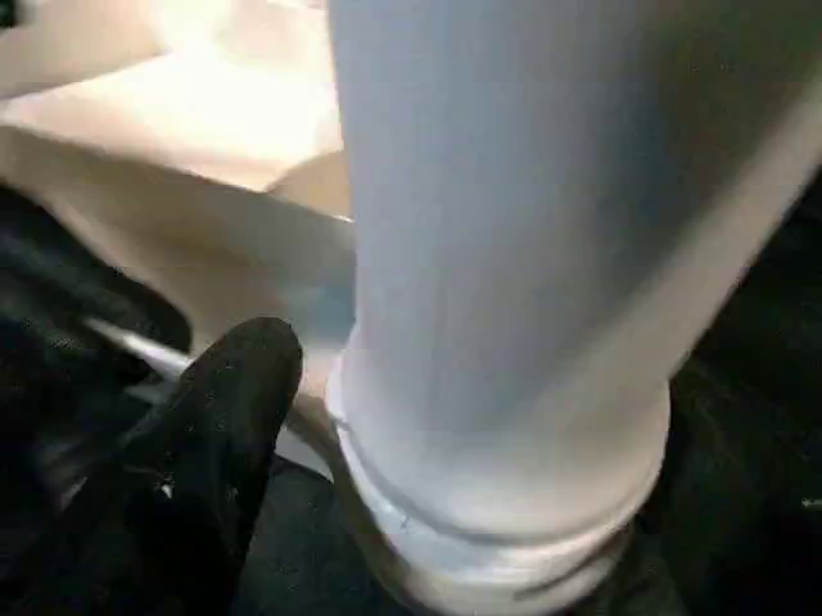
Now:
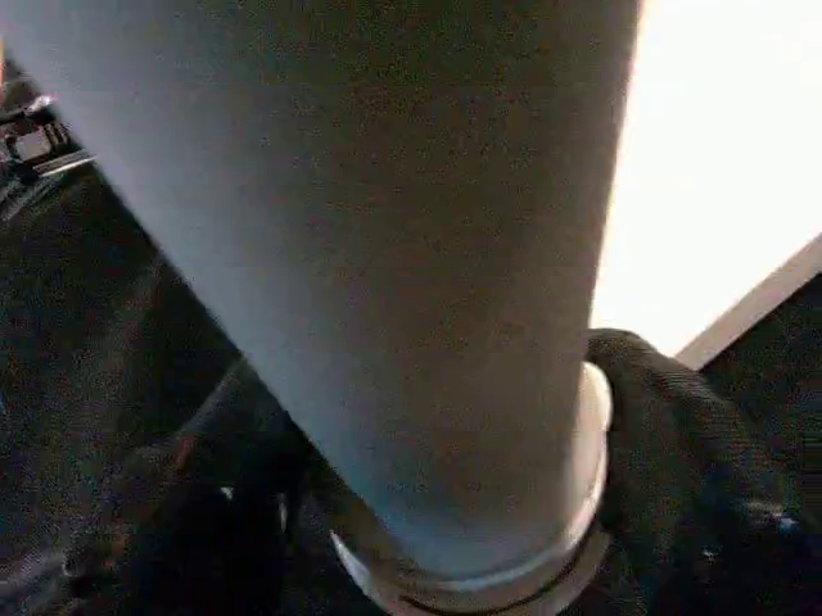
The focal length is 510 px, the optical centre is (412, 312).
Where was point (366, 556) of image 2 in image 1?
on the gripper
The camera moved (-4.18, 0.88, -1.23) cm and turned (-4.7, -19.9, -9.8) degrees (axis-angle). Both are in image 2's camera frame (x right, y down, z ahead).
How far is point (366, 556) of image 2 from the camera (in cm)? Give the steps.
Match in image 1: it moves with the camera, so can't triangulate
Depth: about 8.8 cm
